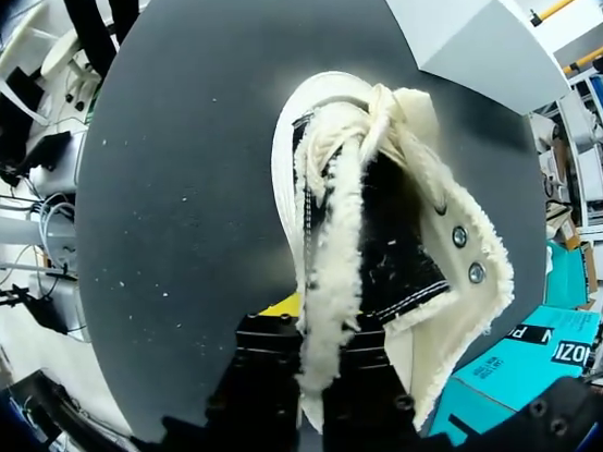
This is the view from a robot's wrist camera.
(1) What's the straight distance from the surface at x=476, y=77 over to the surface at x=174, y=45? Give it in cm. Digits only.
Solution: 36
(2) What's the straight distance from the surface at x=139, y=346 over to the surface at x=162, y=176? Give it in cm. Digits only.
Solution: 14
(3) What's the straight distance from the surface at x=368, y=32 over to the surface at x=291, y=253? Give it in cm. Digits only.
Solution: 26
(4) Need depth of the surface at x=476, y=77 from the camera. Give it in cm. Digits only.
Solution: 18
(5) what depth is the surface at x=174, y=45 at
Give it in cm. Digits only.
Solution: 15
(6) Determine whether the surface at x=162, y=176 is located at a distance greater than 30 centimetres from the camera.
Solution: No.
